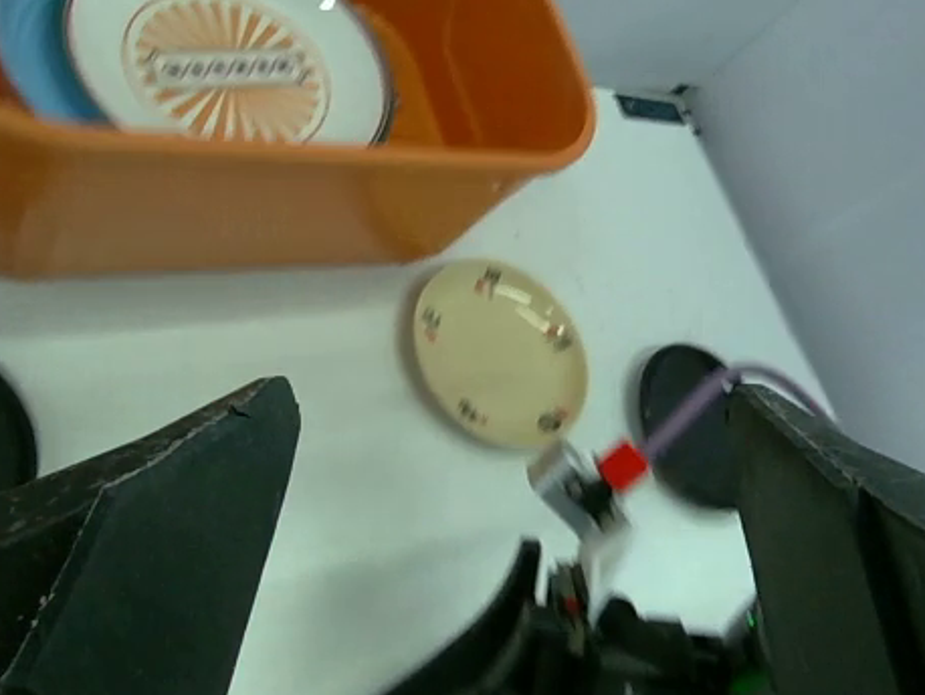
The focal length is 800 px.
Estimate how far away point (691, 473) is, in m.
0.65
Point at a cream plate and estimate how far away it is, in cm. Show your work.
Pixel: (202, 35)
Endpoints: (66, 19), (379, 54)
Span in the image = sqrt((379 - 66)**2 + (54 - 19)**2) = 315 px
True span ~ 18.8 cm
Depth = focal length * true span / span in the image = 800 * 18.8 / 315 = 47.7 cm
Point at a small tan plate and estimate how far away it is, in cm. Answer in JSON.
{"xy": [495, 342], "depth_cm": 60.0}
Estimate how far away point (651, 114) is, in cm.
88.7
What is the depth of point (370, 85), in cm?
53.0
